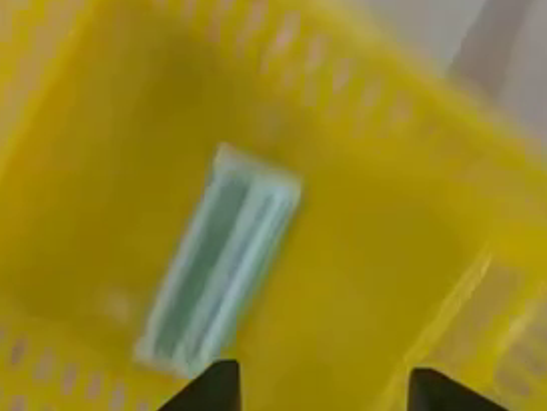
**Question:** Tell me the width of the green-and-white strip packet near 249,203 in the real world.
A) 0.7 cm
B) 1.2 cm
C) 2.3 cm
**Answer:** C

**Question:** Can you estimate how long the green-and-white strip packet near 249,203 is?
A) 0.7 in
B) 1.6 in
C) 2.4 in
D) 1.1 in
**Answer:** C

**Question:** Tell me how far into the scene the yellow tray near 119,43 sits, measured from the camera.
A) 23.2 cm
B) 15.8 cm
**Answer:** B

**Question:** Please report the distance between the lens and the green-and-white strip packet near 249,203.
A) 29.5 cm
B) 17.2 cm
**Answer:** B

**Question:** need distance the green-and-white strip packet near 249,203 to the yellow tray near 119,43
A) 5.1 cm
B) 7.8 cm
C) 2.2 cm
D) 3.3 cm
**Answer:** A

